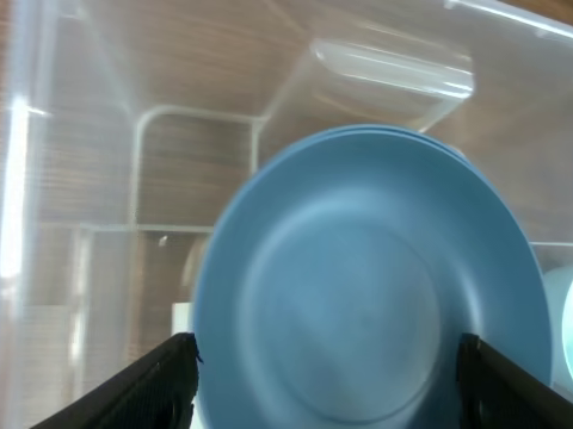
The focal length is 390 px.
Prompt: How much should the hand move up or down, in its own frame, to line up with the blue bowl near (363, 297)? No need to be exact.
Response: down: 3 in

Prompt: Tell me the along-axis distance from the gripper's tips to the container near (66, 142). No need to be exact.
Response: 6 in

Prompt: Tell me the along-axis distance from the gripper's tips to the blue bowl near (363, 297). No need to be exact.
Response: 5 in

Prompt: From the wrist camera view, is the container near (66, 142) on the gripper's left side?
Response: yes

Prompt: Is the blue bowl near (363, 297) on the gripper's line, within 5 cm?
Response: no

